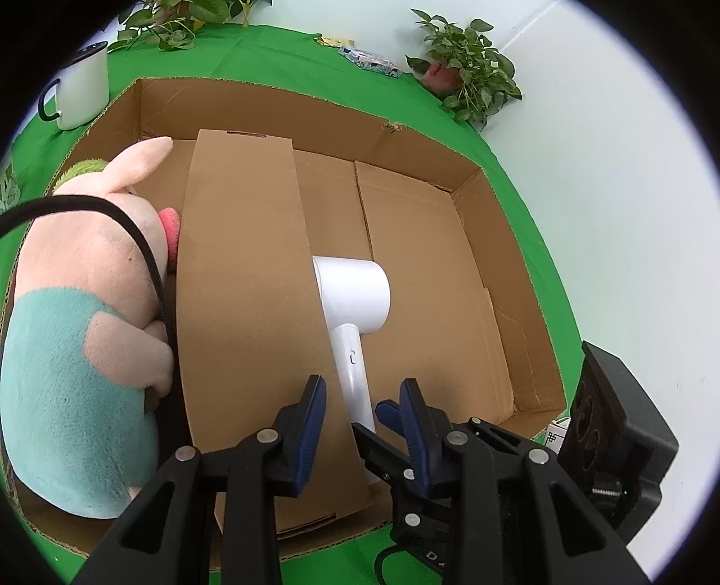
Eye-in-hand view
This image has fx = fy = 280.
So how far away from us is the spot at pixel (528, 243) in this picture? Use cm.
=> 54.2 cm
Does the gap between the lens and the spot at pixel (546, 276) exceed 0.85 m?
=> no
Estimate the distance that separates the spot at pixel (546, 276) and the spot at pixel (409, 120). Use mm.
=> 464 mm
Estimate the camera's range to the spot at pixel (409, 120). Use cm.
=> 48.5 cm
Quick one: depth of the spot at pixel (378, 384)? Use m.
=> 0.220 m
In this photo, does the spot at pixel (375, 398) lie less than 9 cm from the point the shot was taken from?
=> no
